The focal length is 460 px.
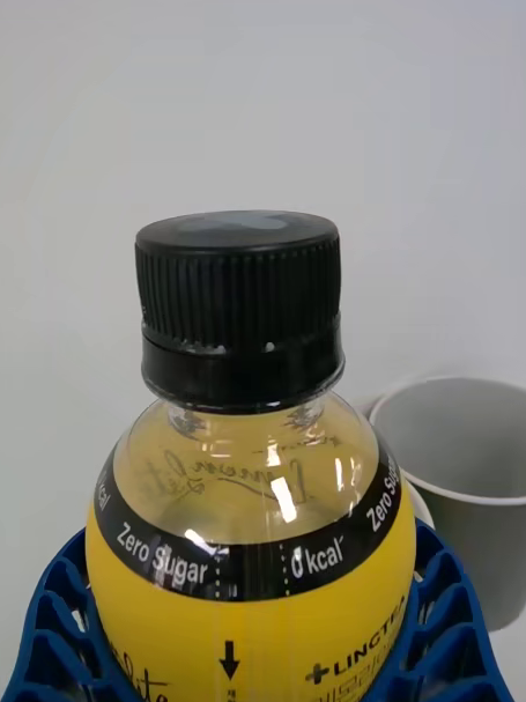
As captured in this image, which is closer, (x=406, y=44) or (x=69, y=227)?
(x=69, y=227)

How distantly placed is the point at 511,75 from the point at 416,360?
318 millimetres

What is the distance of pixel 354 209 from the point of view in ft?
1.49

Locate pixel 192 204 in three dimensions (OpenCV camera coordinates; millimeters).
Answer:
(-61, -127, 394)

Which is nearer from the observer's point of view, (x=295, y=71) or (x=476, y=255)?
(x=295, y=71)

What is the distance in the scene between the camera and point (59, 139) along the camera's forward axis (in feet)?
1.17

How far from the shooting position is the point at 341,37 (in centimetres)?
41.7

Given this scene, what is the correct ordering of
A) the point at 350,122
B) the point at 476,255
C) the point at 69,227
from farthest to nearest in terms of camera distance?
the point at 476,255 > the point at 350,122 > the point at 69,227

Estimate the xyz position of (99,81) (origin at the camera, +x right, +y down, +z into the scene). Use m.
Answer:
(-0.130, -0.215, 0.360)

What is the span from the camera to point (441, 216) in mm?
505

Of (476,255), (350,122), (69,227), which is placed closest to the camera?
(69,227)

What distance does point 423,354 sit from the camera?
0.56 m

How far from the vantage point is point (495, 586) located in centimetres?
46.0

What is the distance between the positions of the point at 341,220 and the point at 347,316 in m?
0.10

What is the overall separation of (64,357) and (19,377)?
38mm

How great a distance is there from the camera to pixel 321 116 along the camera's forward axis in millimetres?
425

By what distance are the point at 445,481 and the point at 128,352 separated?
17.03 inches

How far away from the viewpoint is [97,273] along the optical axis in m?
0.37

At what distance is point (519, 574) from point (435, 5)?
0.56 metres

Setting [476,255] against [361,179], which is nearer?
[361,179]

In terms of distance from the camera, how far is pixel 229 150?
1.306 ft

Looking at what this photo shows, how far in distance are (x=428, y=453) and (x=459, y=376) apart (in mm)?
105

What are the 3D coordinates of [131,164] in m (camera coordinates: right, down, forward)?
(-0.109, -0.154, 0.374)
